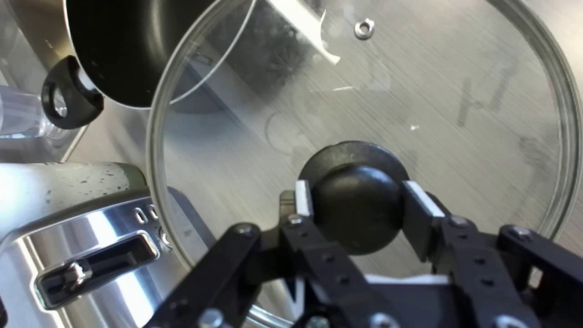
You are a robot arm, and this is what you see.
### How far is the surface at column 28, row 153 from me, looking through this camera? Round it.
Approximately 58 cm.

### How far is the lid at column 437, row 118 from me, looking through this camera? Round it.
Approximately 28 cm.

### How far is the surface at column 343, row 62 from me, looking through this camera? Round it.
Approximately 32 cm.

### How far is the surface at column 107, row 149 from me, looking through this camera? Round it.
Approximately 49 cm.

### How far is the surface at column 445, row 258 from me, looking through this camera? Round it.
Approximately 11 cm.

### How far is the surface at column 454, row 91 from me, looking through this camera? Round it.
Approximately 28 cm.

